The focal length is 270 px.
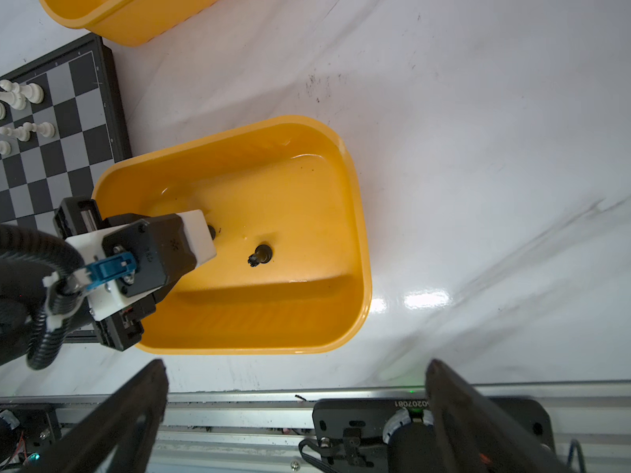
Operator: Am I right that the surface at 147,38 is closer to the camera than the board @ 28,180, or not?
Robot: Yes
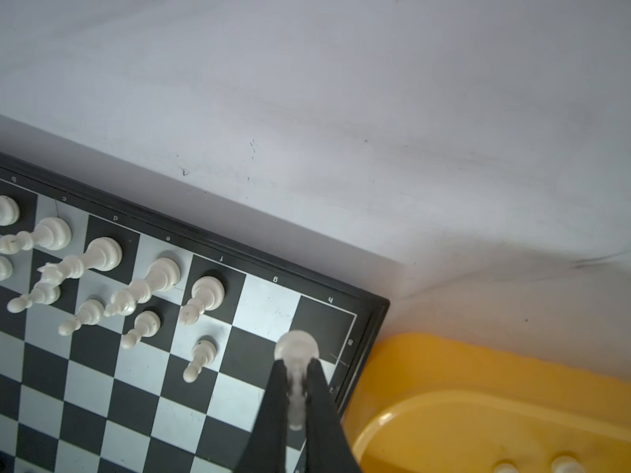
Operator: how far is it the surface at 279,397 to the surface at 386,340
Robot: About 12.9 cm
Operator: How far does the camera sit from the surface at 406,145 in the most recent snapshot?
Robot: About 16.2 cm
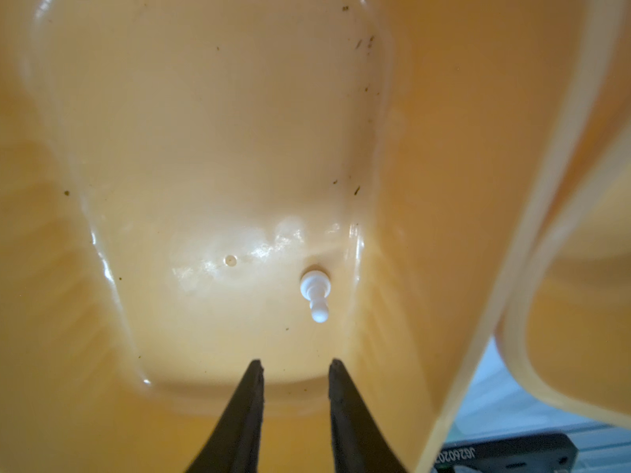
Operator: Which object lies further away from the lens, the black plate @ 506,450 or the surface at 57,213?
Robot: The black plate @ 506,450
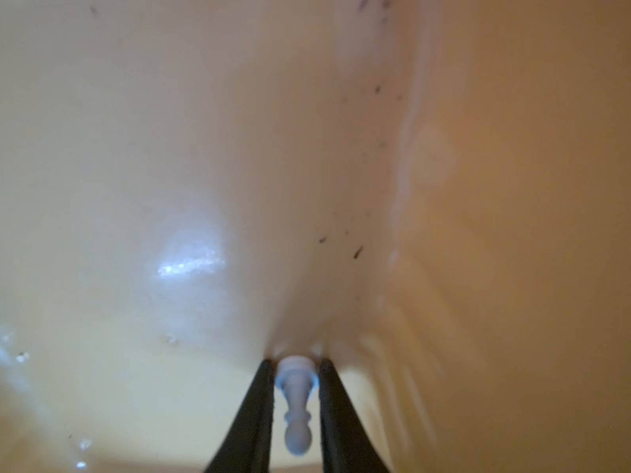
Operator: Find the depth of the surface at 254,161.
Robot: About 6.3 cm
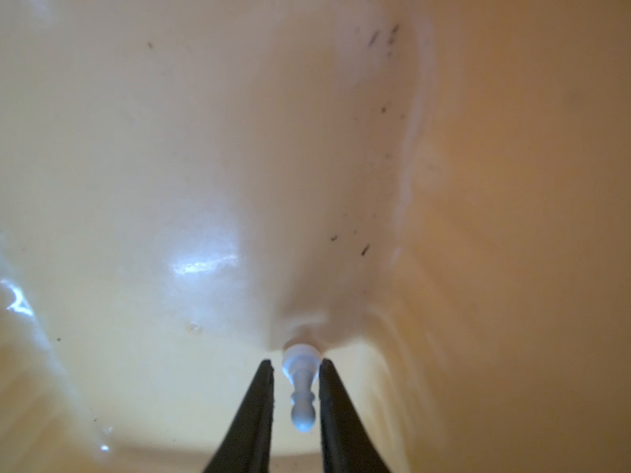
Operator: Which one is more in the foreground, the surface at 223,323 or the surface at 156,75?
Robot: The surface at 156,75
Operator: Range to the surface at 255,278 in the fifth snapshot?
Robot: About 9.2 cm
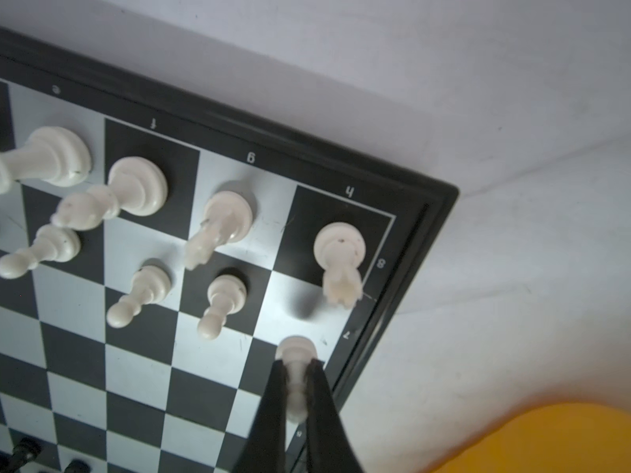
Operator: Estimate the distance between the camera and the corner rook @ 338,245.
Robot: About 9.0 cm
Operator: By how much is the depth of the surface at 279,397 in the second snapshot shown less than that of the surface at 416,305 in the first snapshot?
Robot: 17.2 cm
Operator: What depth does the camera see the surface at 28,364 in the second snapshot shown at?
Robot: About 18.4 cm
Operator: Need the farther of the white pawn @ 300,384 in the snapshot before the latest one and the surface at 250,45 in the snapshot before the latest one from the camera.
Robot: The white pawn @ 300,384 in the snapshot before the latest one
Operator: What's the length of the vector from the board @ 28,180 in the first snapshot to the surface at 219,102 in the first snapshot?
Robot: About 26.8 cm
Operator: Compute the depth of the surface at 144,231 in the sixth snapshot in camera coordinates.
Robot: About 10.2 cm
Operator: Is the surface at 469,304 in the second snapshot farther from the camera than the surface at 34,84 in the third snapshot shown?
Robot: Yes
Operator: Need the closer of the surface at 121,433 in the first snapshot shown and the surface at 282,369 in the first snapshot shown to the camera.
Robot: The surface at 121,433 in the first snapshot shown
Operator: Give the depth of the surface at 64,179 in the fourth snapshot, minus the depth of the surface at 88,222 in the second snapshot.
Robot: -9.5 cm
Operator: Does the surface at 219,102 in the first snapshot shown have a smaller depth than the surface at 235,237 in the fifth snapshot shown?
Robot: No
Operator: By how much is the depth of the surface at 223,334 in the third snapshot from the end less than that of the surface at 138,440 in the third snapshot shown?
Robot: 6.3 cm
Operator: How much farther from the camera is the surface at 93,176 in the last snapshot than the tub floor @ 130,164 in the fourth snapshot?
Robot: 3.3 cm
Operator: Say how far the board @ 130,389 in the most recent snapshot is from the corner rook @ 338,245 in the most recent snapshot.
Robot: About 14.4 cm
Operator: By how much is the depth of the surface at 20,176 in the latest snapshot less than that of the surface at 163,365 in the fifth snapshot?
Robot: 3.9 cm
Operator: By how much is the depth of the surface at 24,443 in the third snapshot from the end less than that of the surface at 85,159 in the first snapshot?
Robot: 16.3 cm
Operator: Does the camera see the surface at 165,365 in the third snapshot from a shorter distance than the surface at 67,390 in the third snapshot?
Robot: No
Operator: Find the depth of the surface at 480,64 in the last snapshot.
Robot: About 9.3 cm
